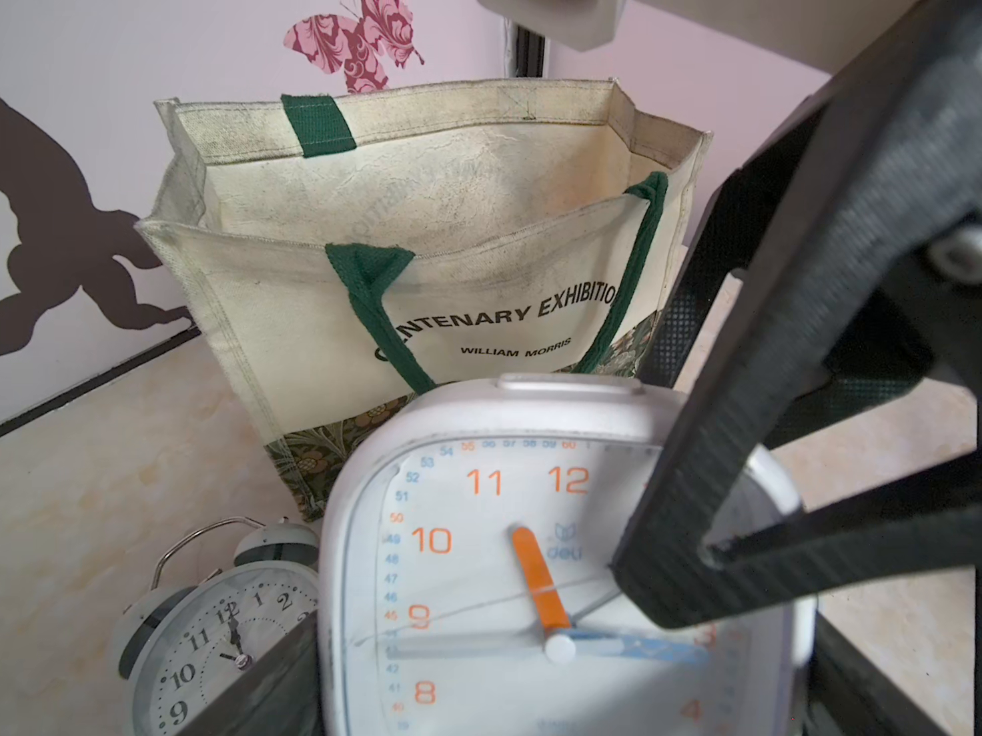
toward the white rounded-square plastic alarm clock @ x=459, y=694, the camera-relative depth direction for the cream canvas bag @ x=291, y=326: closer
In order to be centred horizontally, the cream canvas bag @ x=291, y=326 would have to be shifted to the right.
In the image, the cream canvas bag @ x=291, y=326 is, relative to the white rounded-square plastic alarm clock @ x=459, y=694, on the left.
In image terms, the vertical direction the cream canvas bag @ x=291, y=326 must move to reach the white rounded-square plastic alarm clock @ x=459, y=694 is down.
